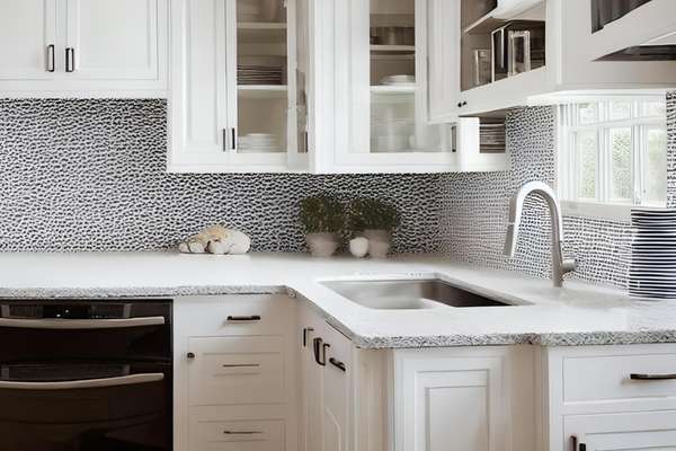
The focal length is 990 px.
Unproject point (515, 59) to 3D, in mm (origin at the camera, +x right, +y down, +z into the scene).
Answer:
(493, -462, 2740)

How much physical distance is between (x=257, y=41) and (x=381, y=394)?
74.8 inches

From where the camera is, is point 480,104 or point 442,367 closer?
point 442,367

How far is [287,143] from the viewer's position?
3715 millimetres

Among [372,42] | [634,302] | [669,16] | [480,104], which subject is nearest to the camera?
[669,16]

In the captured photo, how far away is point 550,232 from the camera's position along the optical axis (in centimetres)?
313

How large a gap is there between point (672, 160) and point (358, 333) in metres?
0.99

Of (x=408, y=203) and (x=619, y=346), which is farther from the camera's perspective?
(x=408, y=203)

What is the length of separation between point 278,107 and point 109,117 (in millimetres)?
795

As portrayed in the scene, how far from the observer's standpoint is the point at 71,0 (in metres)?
3.63

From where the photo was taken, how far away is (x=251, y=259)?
12.5ft

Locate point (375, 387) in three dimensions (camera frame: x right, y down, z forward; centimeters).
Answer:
(8, 36, 219)

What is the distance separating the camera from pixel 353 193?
13.7ft

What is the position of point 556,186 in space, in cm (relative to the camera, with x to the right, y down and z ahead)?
(69, -12, 310)

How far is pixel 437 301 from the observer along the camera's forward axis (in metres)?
3.36

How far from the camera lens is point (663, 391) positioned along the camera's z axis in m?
2.14

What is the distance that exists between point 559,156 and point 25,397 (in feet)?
6.00

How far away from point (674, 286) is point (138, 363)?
1628mm

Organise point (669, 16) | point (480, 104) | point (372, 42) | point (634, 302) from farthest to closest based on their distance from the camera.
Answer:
point (372, 42), point (480, 104), point (634, 302), point (669, 16)

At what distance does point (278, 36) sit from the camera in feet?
12.2

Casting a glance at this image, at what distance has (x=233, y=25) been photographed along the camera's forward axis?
3703 mm

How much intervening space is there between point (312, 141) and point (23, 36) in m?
1.13

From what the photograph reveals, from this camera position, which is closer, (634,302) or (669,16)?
(669,16)
